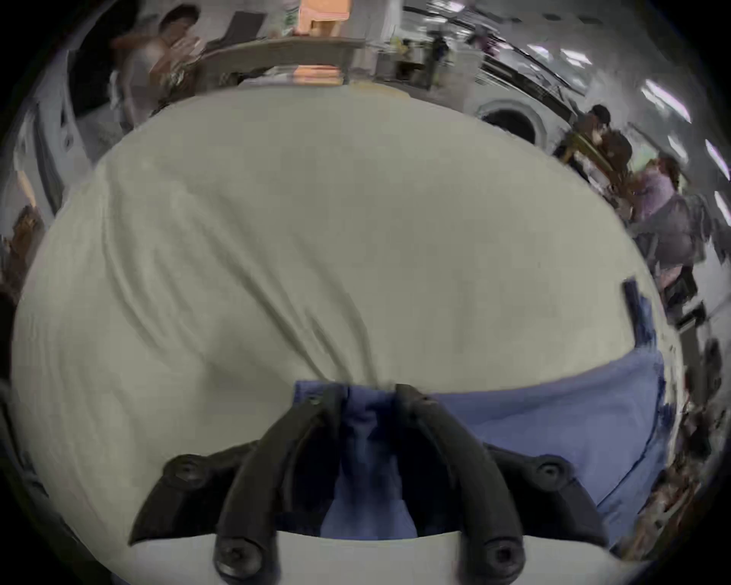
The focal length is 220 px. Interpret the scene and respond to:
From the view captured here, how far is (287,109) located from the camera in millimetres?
226

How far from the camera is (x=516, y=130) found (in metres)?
0.712

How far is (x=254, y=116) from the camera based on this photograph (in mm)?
206
